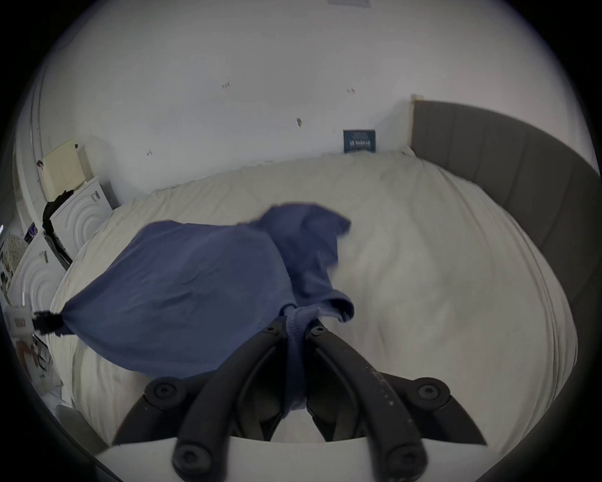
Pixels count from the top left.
**Question:** I want to know how far point (282, 243) is from the camera.
A) 36.5 inches
B) 11.1 inches
C) 20.1 inches
**Answer:** B

**Question:** From the camera, how far is point (256, 95)?
A) 2.7 inches
B) 12.2 inches
C) 5.7 inches
D) 26.2 inches
**Answer:** D

**Question:** By what amount is point (194, 214) deeper than point (185, 266)?
A) 15.3 inches
B) 7.5 inches
**Answer:** B

**Question:** Report the point-to-point distance between point (194, 214) and point (216, 110).
A) 41.1 inches
B) 25.4 inches
C) 15.8 inches
D) 9.8 inches
**Answer:** B

**Question:** What is the Euclidean distance between point (283, 132) and point (229, 158)?
A) 13.0 inches
B) 6.3 inches
C) 27.1 inches
D) 56.5 inches
**Answer:** A

**Question:** What's the depth of point (216, 110) in this frame?
A) 27.2 inches
B) 51.7 inches
**Answer:** A

**Question:** Point (229, 158) is how far from the camera?
A) 243.6 inches
B) 34.5 inches
C) 66.2 inches
D) 127.0 inches
**Answer:** B

